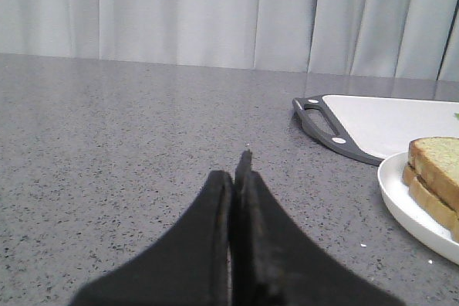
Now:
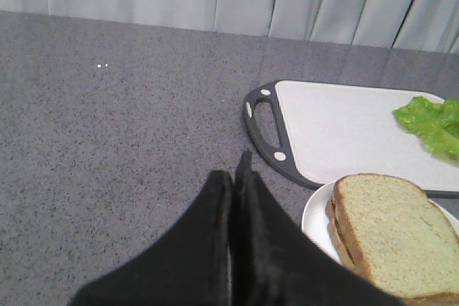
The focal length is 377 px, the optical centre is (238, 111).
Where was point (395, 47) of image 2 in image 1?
[440, 79]
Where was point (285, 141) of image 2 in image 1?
[341, 131]
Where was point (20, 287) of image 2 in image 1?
[58, 229]
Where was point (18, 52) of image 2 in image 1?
[70, 78]
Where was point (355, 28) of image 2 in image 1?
[396, 61]
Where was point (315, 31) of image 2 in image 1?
[355, 65]
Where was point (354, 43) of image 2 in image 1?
[397, 76]
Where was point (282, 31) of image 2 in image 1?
[322, 66]
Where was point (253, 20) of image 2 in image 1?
[292, 56]
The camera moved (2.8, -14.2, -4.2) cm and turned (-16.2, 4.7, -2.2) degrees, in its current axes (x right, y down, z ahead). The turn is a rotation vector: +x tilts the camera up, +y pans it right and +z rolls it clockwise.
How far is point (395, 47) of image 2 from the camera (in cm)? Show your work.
Match in image 1: (440, 79)
Lens distortion: small
Corrected for the turn = (440, 79) rotated by (16.2, -4.7, 2.2) degrees = (416, -23)
Parallax in y = -23 - 47 = -70 px
Pixels from centre = -23 - 111 = -134 px
Depth = (focal length × move down - pixels from centre × move ahead) / parallax = (377 × (-14.2) - (-134) × (-4.2)) / (-70) = (-5353.4 - 562.8) / (-70) = -5916.2 / (-70) = 84.5 cm
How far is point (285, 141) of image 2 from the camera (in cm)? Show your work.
Match in image 1: (341, 131)
Lens distortion: small
Corrected for the turn = (341, 131) rotated by (16.2, -4.7, 2.2) degrees = (312, 27)
Parallax in y = 27 - 141 = -114 px
Pixels from centre = 27 - 111 = -84 px
Depth = (focal length × move down - pixels from centre × move ahead) / parallax = (377 × (-14.2) - (-84) × (-4.2)) / (-114) = (-5353.4 - 352.8) / (-114) = -5706.2 / (-114) = 50.1 cm
